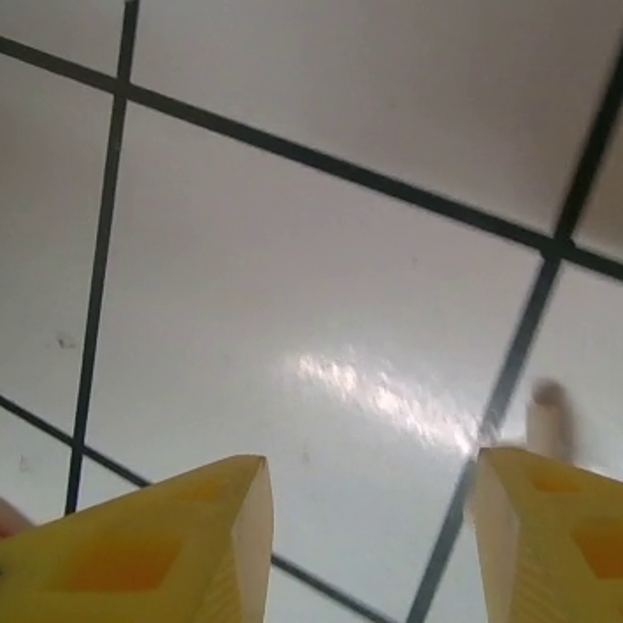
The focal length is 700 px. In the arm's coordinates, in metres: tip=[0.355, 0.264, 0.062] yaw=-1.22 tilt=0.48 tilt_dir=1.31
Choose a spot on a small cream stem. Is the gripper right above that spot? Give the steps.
Small cream stem: at (550, 416)
Going straight down, the gripper lands at: (466, 360)
Offset right in the picture ≈ 0.017 m
Offset up in the picture ≈ -0.009 m
Picture right, in the arm's axes = (cos(yaw), sin(yaw)) = (cos(-1.22), sin(-1.22)) = (0.344, -0.939)
Picture up, in the arm's axes = (-sin(yaw), cos(yaw)) = (0.939, 0.344)
Move = offset right * picture right + offset up * picture up = 0.017 * (0.344, -0.939) + (-0.009) * (0.939, 0.344) = (-0.003, -0.019) m
New position = tip + move = (0.355, 0.264) + (-0.003, -0.019) = (0.352, 0.245) m
Distance to move = sqrt((-0.003)^2 + (-0.019)^2) = 0.019 m
Lined up (within 0.02 m)? 0.019 < 0.02, so yes
